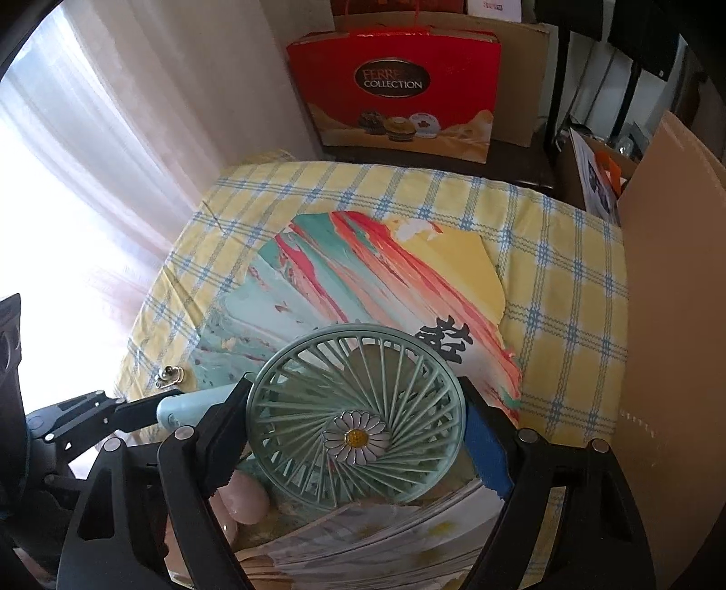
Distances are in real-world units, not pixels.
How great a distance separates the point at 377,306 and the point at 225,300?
8.8 centimetres

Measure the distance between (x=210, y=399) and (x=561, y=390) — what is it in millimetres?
185

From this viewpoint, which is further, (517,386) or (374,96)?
(374,96)

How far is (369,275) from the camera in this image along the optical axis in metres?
0.143

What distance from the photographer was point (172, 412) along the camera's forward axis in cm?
12.9

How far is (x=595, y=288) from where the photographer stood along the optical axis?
0.127 metres

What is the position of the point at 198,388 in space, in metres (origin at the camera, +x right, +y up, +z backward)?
(-0.091, -0.050, -0.136)

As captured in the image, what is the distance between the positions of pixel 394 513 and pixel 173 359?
153 millimetres

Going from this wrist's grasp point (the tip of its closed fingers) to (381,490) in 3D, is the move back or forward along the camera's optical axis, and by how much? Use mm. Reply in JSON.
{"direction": "back", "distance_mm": 23}

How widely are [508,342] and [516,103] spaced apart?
50.1 cm

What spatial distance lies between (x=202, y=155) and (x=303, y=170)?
0.571 ft

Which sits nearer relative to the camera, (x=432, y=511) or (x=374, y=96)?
(x=432, y=511)

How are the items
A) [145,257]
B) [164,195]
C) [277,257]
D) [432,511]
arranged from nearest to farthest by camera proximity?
1. [432,511]
2. [277,257]
3. [164,195]
4. [145,257]

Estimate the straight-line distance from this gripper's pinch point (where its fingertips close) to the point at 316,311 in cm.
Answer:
3.9

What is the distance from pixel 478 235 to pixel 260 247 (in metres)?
0.133

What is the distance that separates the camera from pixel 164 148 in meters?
0.240

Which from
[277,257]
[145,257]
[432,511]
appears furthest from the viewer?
[145,257]

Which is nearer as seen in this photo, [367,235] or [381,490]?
[381,490]

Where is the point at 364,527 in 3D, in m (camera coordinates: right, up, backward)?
(0.003, -0.103, -0.096)

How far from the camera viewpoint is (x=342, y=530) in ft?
0.309

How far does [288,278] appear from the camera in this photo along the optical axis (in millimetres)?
147

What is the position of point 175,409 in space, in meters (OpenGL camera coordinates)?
(-0.107, -0.064, -0.130)

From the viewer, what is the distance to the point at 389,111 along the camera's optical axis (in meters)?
0.402

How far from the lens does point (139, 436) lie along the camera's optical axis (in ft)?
0.430

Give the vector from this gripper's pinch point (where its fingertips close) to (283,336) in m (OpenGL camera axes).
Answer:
(-0.038, 0.019, -0.006)

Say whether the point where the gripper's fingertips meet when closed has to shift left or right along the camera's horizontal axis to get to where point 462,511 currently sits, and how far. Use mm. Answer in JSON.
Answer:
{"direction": "right", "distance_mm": 46}

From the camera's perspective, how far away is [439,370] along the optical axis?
0.111 metres
